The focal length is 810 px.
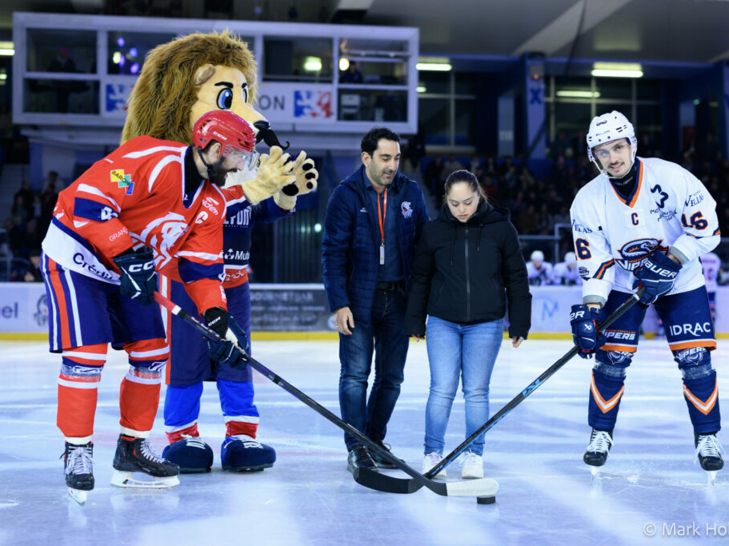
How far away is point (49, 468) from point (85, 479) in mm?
727

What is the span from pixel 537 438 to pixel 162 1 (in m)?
13.8

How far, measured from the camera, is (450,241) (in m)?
3.38

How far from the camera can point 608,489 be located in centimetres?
309

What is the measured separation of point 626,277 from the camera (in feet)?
11.4

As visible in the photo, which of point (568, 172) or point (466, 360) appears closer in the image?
point (466, 360)

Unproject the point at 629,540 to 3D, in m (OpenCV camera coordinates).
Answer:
(0.80, 0.81, 2.44)

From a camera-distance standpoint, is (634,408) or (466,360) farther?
(634,408)

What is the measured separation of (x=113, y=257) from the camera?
2.75 metres

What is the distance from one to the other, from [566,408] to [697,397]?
1.84 metres

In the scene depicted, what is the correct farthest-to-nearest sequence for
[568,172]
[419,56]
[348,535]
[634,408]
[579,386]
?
[419,56] > [568,172] > [579,386] > [634,408] > [348,535]

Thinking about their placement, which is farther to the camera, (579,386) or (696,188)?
(579,386)

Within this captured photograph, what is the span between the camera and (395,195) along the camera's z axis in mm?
3619

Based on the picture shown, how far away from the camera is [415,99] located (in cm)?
1550

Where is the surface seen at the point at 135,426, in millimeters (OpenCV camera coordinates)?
(-884, 594, 3145)

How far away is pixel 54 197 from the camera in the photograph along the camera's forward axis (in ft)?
43.6

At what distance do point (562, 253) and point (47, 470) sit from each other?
851 centimetres

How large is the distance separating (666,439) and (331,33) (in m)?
12.6

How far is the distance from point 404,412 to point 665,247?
2086mm

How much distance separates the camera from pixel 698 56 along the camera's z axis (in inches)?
758

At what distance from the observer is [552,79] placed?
2104 cm

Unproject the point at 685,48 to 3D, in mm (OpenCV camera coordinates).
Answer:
(7408, -5191, 18562)

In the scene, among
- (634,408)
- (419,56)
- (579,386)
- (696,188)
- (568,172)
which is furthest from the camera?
(419,56)
